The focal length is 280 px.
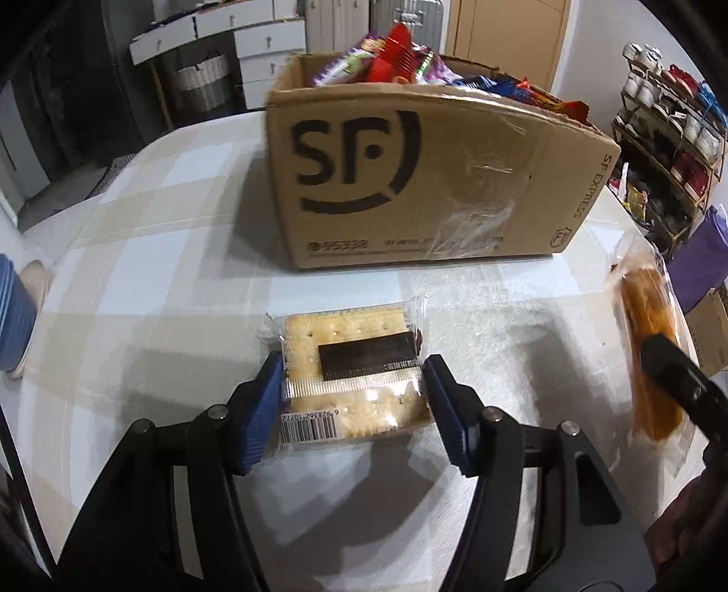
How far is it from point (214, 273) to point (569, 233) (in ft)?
0.961

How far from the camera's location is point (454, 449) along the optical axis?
8.0 cm

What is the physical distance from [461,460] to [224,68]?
207.6 cm

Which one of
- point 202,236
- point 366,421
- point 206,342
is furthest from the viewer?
point 202,236

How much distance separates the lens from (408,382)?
0.424 feet

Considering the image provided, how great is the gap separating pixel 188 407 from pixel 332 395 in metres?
0.103

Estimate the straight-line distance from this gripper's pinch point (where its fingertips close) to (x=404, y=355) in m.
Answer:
0.026

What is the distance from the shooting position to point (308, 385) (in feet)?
0.429

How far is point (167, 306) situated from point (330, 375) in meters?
0.151

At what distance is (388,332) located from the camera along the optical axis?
14.6 centimetres

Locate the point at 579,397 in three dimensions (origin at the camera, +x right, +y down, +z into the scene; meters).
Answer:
(0.162, 0.081, 0.143)

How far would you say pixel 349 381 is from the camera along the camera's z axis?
13.1 cm

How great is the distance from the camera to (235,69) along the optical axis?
1290 mm

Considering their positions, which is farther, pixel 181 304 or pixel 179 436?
pixel 181 304

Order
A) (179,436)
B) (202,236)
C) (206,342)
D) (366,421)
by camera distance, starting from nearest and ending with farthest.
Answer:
1. (179,436)
2. (366,421)
3. (206,342)
4. (202,236)

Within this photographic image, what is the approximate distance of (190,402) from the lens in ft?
0.481

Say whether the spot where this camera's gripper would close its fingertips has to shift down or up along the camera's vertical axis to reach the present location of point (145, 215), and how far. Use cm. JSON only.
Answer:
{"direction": "up", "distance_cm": 11.8}

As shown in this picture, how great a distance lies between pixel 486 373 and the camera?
16.0 centimetres

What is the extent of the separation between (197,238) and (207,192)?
0.072 m

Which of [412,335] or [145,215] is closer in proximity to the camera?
[412,335]

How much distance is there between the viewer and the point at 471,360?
0.165 meters

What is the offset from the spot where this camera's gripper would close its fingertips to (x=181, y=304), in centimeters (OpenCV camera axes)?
(-13.7, -2.1, 5.6)

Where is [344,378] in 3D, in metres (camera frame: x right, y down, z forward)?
(-0.007, 0.045, 0.133)

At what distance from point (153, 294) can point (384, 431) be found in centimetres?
21.1

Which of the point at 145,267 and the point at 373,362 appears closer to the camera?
the point at 373,362

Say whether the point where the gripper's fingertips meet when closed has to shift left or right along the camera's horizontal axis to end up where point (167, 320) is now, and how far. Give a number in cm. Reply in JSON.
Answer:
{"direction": "left", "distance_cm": 14.8}

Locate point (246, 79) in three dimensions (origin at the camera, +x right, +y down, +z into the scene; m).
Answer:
(-0.684, -1.275, 1.261)
